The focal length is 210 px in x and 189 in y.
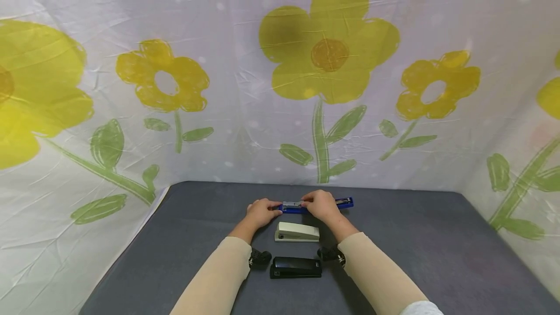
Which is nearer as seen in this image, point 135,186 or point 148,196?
point 135,186

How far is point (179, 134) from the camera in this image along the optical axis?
0.590 meters

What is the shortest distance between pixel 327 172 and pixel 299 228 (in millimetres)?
237

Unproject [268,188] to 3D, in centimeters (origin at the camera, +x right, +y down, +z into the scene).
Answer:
(-5.6, 11.9, 73.6)

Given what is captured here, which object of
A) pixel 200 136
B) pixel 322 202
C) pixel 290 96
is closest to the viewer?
pixel 290 96

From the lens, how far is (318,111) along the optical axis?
52.1 centimetres

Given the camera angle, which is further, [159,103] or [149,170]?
[149,170]

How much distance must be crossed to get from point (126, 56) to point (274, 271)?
0.602 meters

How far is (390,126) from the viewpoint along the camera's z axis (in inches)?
22.21

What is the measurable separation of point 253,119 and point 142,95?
255 mm

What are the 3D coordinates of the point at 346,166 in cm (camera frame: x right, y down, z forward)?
(19.9, 3.2, 67.5)

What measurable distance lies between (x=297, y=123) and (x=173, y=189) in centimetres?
49.8

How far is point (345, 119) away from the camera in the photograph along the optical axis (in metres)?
0.547

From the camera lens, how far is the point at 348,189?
76.3cm

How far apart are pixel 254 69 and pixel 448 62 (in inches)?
16.16

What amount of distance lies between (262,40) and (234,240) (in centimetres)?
45.2

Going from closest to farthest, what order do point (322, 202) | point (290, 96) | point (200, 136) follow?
point (290, 96)
point (322, 202)
point (200, 136)

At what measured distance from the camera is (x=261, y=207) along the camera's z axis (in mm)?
585

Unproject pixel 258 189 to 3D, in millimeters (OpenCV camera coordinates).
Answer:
(-91, 121, 732)

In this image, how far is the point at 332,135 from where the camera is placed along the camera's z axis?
584 mm

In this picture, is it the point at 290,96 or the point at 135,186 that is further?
the point at 135,186

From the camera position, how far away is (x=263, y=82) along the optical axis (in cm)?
46.7

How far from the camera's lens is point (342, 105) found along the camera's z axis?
51.1 cm
